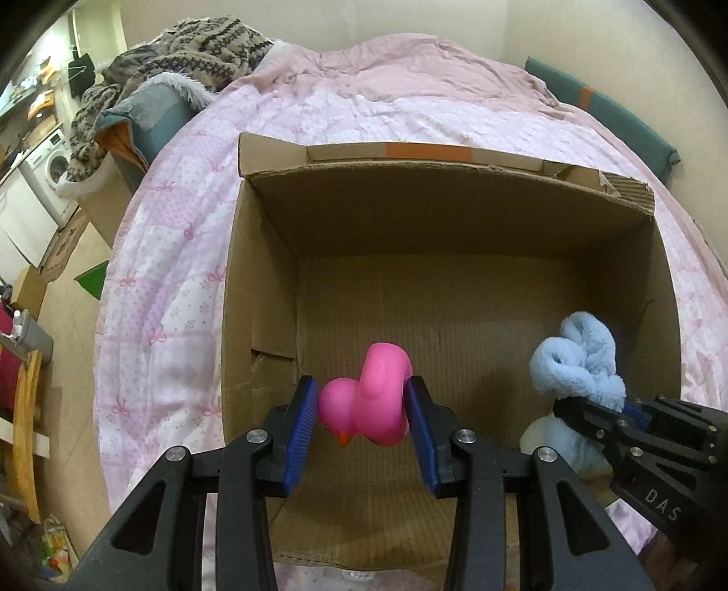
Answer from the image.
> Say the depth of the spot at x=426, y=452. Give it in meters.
Depth: 0.077 meters.
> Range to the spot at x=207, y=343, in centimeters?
Its depth is about 22.4 centimeters.
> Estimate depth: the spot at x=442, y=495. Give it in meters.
About 0.066 meters.
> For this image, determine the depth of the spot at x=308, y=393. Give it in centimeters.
Roughly 11.0 centimeters from the viewpoint.
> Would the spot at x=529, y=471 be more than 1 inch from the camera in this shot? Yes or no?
yes
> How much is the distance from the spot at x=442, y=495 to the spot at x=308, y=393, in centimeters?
Roughly 6.6 centimeters in a straight line.
